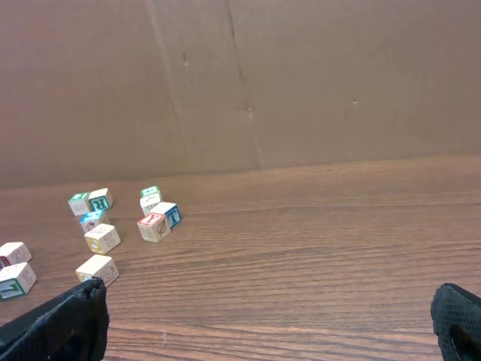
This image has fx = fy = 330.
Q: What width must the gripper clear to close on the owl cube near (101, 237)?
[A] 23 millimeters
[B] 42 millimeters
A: B
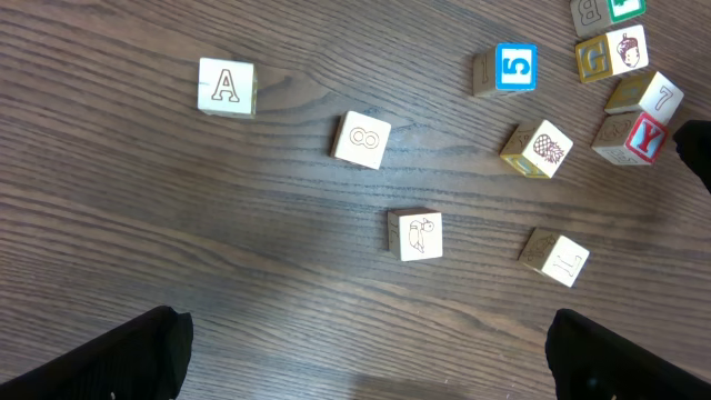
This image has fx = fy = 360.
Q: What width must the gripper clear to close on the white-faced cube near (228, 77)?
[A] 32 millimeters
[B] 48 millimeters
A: A
